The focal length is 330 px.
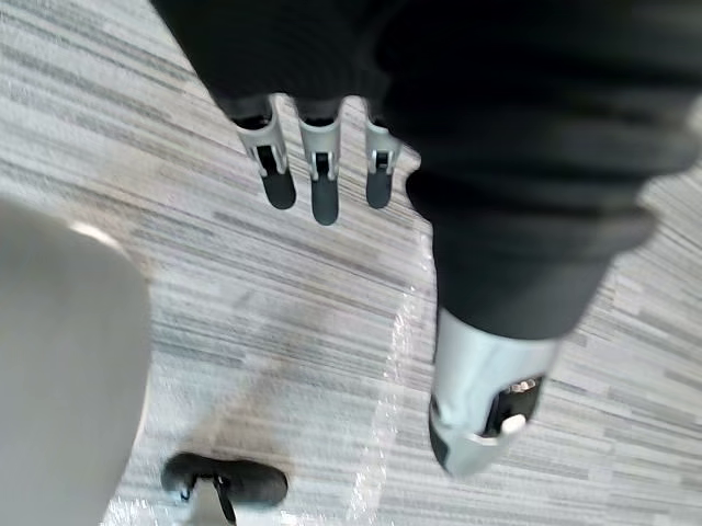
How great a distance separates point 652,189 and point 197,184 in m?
1.24

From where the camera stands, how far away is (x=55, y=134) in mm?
464

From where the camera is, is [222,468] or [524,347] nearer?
[524,347]

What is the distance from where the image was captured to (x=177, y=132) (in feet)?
1.70

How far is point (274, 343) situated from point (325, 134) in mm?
446

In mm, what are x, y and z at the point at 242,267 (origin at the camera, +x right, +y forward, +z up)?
(-189, 538, 7)

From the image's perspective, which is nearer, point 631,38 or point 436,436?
point 631,38

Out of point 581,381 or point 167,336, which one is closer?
point 167,336

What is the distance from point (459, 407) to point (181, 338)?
1.710 feet

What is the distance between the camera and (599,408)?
0.81m

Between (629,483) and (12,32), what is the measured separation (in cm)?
149.8

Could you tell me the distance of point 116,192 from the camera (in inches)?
19.04

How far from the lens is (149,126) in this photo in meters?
0.51

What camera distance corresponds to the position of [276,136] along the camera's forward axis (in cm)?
15.2

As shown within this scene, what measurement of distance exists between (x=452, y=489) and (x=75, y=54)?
96.0 centimetres

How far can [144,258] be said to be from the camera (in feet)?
1.60

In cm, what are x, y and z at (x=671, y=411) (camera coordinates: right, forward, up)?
(87.4, 92.4, -39.1)

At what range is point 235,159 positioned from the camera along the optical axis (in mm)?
546

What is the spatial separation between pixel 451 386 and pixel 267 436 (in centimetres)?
54.6

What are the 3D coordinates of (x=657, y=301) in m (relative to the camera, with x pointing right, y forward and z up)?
(0.854, 0.952, -0.085)

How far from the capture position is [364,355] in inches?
23.58

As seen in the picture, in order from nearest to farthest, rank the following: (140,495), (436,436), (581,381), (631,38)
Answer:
(631,38) → (436,436) → (140,495) → (581,381)

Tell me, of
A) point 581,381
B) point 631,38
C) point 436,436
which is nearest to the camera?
point 631,38
